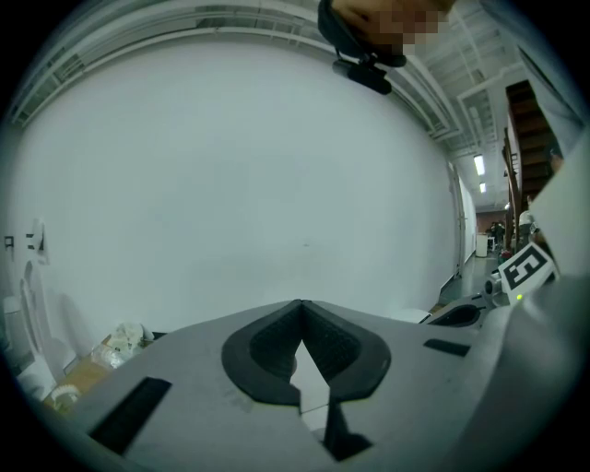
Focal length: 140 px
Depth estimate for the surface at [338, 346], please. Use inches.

2.6 inches

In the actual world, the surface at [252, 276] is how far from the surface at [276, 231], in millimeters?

190 millimeters

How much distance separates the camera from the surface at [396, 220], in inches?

30.5 inches

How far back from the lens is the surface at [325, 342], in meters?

0.076 meters

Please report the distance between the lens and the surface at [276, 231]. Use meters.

0.528 meters

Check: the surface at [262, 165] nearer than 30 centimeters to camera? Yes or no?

No

